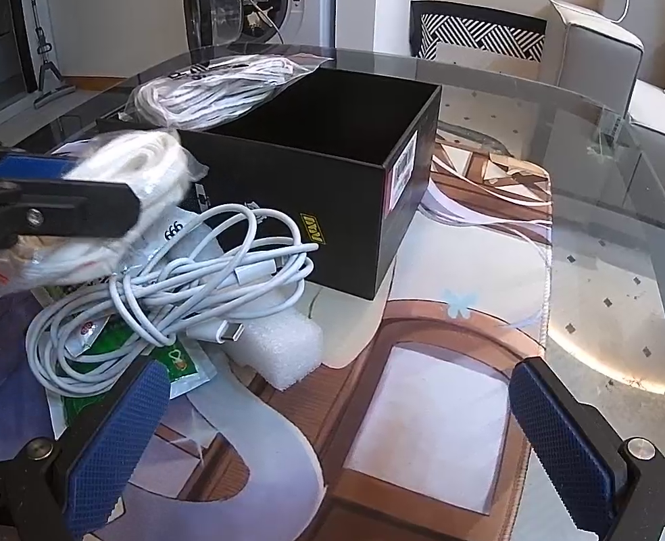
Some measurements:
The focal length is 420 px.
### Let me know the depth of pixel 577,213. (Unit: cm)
27.6

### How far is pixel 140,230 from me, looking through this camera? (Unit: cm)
13.9

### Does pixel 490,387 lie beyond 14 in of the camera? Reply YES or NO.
NO

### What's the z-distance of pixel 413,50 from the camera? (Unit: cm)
148.0

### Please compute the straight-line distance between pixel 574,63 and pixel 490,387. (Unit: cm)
84.6

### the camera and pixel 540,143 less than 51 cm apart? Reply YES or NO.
YES

